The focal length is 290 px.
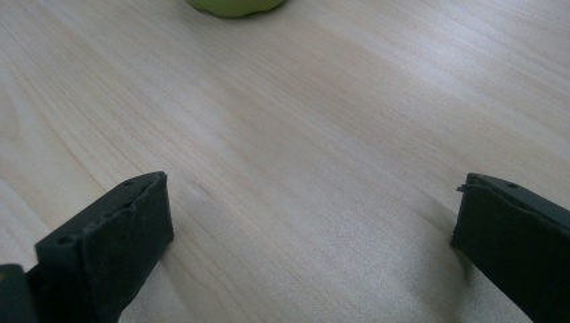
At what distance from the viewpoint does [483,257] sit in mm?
74

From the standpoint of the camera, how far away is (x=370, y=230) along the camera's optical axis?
9.9 cm

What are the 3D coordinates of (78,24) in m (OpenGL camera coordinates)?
(-0.102, 0.068, -0.144)

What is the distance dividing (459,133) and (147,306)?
12.7cm

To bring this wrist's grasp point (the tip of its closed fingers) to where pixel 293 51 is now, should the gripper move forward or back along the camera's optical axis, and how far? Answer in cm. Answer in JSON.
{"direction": "forward", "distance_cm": 2.3}

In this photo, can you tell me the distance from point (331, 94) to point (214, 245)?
7.6 centimetres

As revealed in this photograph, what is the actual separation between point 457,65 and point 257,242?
0.385ft

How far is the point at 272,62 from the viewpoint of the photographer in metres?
0.132

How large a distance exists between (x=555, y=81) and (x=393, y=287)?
11.8 centimetres

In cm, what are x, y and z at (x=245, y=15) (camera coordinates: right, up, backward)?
(-2.0, 7.3, -14.5)

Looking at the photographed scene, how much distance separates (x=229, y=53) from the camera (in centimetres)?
13.4

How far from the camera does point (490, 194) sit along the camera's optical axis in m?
0.071

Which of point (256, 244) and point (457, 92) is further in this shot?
point (457, 92)

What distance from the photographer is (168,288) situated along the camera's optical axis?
0.091 metres

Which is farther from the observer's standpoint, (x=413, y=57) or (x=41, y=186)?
(x=413, y=57)

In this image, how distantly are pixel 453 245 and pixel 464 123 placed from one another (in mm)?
51

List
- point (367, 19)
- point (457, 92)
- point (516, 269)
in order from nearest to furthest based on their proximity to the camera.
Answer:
point (516, 269), point (457, 92), point (367, 19)

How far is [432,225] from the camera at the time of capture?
99 millimetres

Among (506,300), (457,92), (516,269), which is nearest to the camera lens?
(516,269)

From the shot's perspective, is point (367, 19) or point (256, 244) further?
point (367, 19)

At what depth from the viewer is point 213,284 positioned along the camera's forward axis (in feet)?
0.300

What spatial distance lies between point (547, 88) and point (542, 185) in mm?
49

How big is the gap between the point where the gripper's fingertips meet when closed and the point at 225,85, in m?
0.054

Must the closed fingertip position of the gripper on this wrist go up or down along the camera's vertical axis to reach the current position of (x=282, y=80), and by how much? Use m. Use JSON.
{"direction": "up", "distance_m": 0.042}

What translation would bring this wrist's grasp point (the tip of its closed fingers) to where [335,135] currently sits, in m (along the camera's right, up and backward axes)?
(0.011, 0.017, -0.003)

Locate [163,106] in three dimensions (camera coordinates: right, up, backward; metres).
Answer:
(-0.050, 0.023, -0.121)

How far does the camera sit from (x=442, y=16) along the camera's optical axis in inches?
5.72
